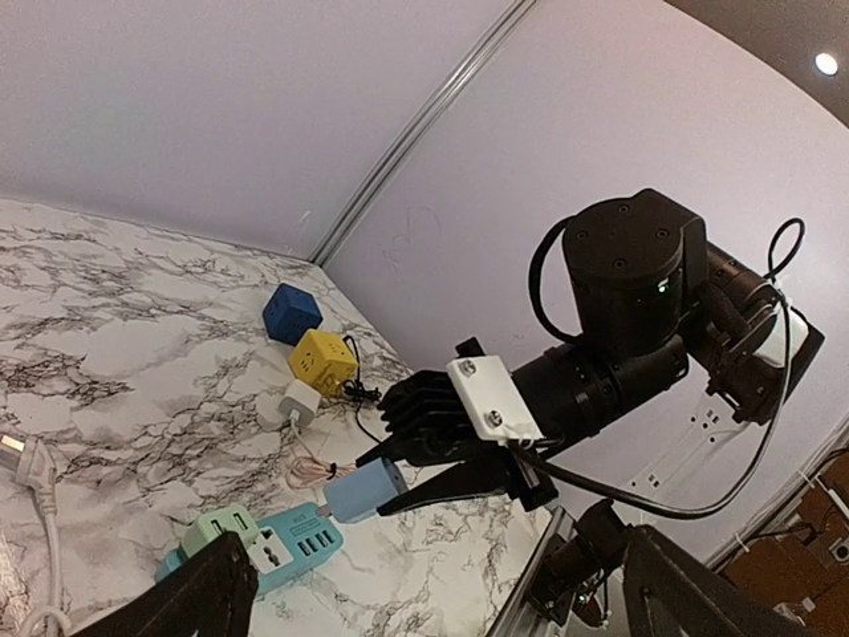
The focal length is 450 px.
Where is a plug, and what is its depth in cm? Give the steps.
Location: (365, 491)
Opposite edges: (354, 470), (375, 515)
Size in pixels = √((375 - 354)² + (515 - 470)²) = 50 px
True size ≈ 3.0 cm
Distance = focal length × true size / size in pixels = 450 × 3.0 / 50 = 27.0 cm
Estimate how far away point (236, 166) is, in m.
0.664
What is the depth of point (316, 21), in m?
0.570
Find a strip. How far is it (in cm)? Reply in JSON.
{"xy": [285, 550], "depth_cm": 30.0}
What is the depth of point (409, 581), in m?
0.393
